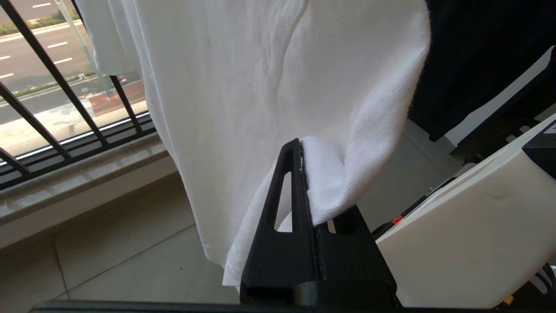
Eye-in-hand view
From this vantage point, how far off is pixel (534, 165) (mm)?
203 millimetres.
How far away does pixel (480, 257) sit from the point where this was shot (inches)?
9.9 inches.
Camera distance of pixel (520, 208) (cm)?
21.1 centimetres.
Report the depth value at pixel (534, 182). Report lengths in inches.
8.0 inches.
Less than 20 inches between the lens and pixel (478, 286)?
Yes.
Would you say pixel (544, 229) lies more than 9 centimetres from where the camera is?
Yes.
